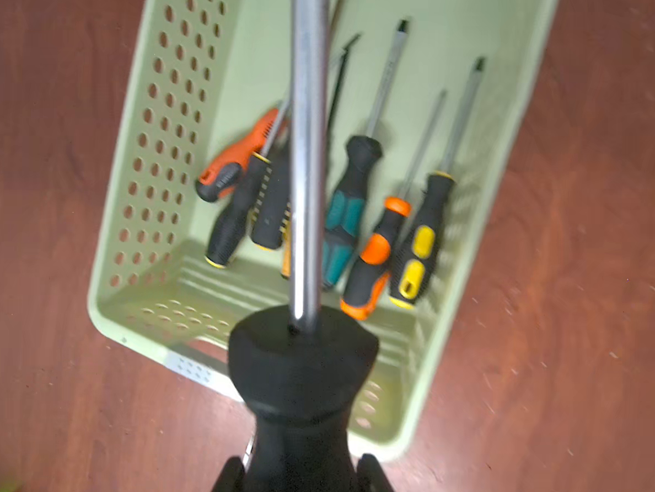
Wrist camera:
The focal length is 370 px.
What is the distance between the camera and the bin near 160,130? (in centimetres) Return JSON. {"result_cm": 25.5}
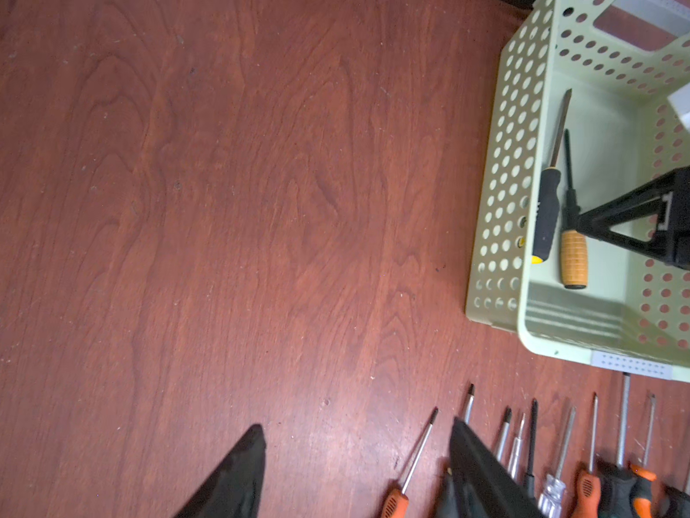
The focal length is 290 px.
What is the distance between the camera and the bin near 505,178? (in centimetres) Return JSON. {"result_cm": 25.6}
